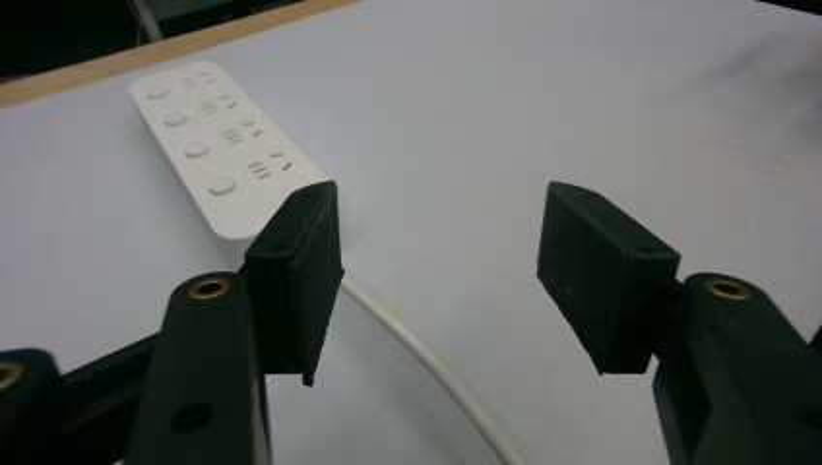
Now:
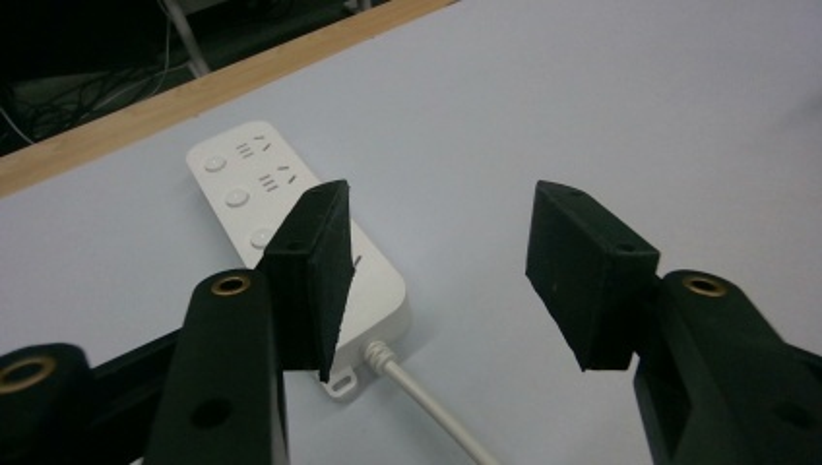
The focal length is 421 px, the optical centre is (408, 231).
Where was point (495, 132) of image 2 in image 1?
[435, 84]
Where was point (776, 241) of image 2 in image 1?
[681, 167]
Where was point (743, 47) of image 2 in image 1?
[664, 27]
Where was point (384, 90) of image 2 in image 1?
[334, 51]
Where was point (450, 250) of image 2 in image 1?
[384, 173]
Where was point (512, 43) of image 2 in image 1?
[458, 18]
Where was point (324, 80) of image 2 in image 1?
[277, 42]
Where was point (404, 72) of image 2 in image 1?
[354, 38]
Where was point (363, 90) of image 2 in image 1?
[314, 50]
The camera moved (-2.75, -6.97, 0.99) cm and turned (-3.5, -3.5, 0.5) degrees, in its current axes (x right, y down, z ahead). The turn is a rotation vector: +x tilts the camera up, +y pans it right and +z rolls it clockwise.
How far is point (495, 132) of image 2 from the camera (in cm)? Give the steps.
Match in image 1: (435, 84)
Lens distortion: small
Corrected for the turn = (435, 84) rotated by (3.5, 3.5, -0.5) degrees = (460, 53)
Shift in y = 53 − 132 = -79 px
Pixels from centre = 53 − 231 = -178 px
Depth = (focal length × move down − pixels from centre × move ahead) / shift = (421 × (-6.97) − (-178) × 0.99) / (-79) = (-2934.37 − (-176.22)) / (-79) = -2758.15 / (-79) = 34.9 cm
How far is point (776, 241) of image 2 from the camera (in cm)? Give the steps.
Match in image 1: (681, 167)
Lens distortion: small
Corrected for the turn = (681, 167) rotated by (3.5, 3.5, -0.5) degrees = (722, 134)
Shift in y = 134 − 241 = -107 px
Pixels from centre = 134 − 231 = -97 px
Depth = (focal length × move down − pixels from centre × move ahead) / shift = (421 × (-6.97) − (-97) × 0.99) / (-107) = (-2934.37 − (-96.03)) / (-107) = -2838.34 / (-107) = 26.5 cm
